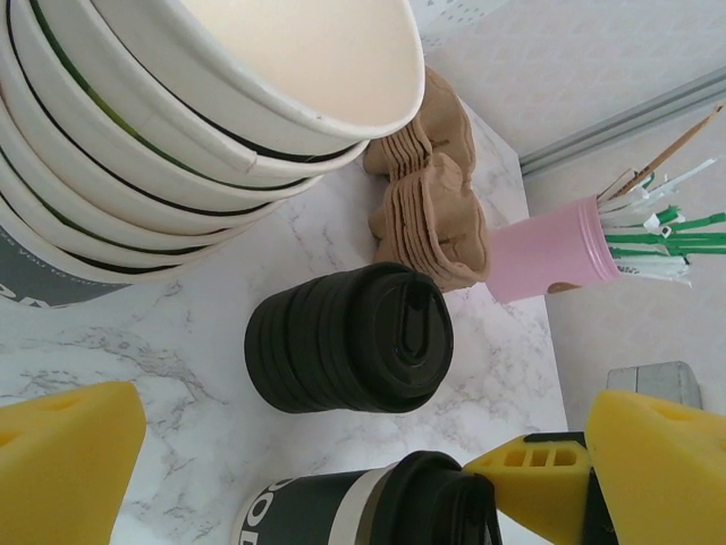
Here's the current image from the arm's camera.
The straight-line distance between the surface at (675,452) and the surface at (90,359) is 0.25 metres.
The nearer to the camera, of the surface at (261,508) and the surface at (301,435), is the surface at (261,508).
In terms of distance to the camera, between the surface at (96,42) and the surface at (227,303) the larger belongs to the surface at (227,303).
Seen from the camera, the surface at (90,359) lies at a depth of 0.23 metres.
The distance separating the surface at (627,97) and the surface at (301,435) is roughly 0.78 metres.
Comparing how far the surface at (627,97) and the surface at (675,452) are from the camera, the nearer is the surface at (675,452).
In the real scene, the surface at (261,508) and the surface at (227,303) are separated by 0.13 metres, point to point.
